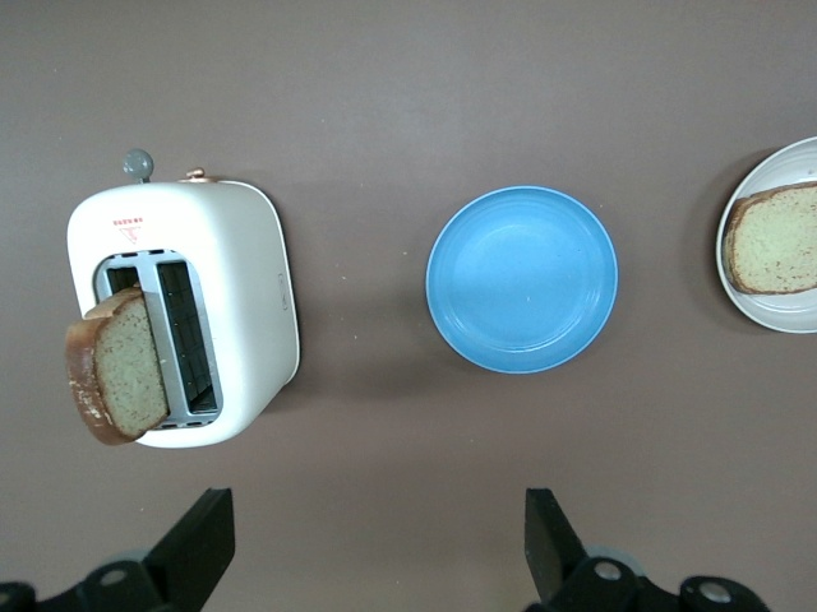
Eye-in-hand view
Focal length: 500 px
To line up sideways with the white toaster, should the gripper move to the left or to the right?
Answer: left
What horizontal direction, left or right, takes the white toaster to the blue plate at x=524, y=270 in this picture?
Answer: right
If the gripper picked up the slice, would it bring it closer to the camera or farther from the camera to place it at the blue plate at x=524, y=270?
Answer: farther
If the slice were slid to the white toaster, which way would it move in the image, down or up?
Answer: up
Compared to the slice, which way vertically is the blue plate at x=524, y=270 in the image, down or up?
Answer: up
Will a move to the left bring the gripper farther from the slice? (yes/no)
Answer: No.
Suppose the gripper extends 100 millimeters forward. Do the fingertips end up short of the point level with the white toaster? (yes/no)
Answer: Yes.
